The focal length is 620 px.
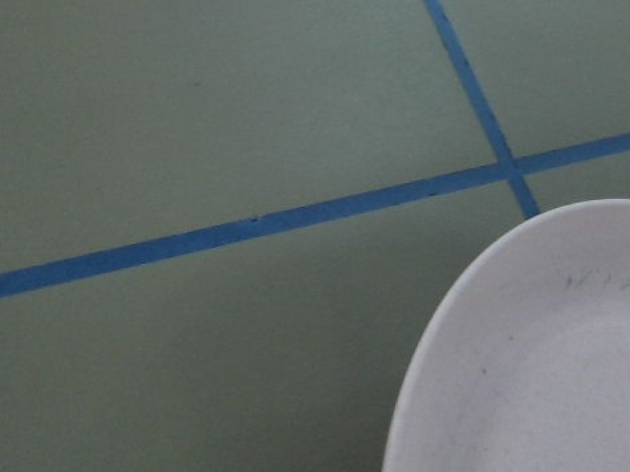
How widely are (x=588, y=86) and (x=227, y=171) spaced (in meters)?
0.213

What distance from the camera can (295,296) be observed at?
0.877ft

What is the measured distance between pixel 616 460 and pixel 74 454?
199 millimetres

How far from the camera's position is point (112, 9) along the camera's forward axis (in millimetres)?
308

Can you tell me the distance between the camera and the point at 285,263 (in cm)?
27.2

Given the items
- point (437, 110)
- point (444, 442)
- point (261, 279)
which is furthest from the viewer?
point (437, 110)

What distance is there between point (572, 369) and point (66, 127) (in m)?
0.236

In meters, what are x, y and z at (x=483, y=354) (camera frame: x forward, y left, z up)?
(0.217, -0.059, -0.042)

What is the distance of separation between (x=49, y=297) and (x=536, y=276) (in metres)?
0.188

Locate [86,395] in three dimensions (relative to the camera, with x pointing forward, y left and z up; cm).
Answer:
(23.9, 8.6, -6.0)

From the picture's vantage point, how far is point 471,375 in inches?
8.43

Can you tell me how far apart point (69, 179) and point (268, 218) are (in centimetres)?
8.7

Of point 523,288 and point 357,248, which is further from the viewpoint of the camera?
point 357,248

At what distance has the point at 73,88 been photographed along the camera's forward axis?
288 millimetres

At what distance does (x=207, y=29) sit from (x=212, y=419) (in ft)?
0.624

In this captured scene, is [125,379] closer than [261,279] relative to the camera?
Yes

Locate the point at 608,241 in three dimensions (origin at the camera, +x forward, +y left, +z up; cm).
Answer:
(22.6, -10.9, -0.2)

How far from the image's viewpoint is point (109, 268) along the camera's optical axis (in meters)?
0.259

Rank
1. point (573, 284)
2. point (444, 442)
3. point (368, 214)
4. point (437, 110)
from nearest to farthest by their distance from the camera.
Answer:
1. point (444, 442)
2. point (573, 284)
3. point (368, 214)
4. point (437, 110)

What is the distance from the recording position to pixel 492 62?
13.38 inches

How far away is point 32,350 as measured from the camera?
242 mm

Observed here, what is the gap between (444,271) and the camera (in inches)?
11.21

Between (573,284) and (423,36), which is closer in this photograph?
(573,284)
